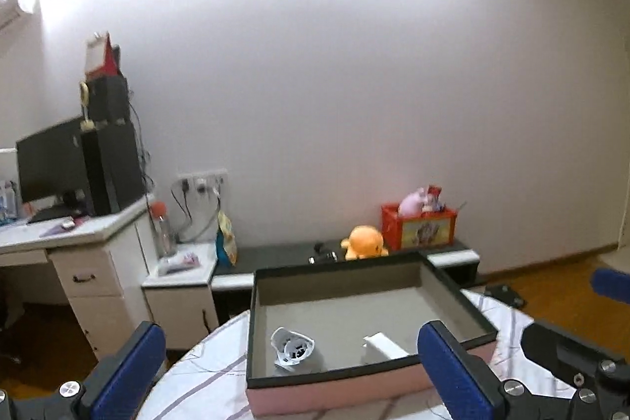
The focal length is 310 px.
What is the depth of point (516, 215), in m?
1.525
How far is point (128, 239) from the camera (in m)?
1.091
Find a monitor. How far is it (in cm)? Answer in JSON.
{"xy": [54, 167], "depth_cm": 115.9}
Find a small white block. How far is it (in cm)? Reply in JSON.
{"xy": [388, 345], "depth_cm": 30.9}
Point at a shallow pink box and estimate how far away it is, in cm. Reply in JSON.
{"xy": [336, 392], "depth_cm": 27.2}
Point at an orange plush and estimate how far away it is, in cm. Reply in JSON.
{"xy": [363, 243], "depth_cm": 122.2}
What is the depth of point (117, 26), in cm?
109.0
